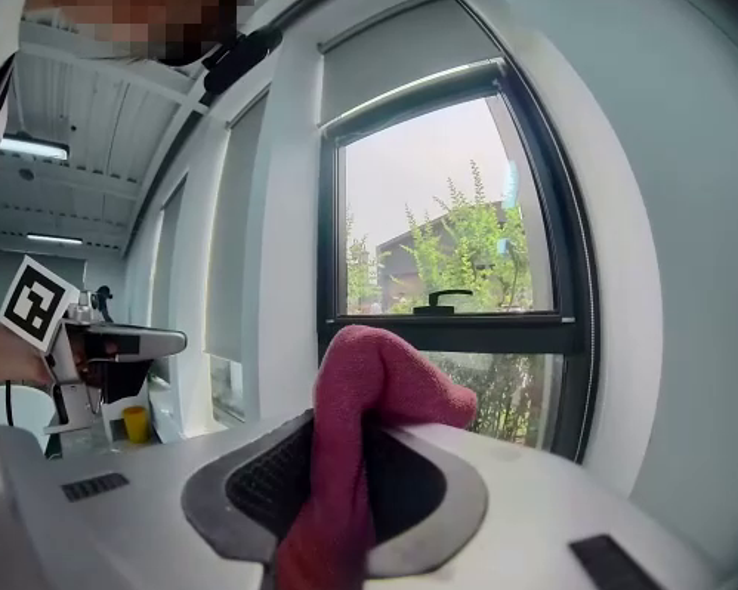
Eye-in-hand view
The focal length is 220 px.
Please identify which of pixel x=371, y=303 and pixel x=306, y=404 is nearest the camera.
pixel x=306, y=404
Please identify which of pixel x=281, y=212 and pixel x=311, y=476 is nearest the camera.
pixel x=311, y=476
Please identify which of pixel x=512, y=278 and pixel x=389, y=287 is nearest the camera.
pixel x=512, y=278
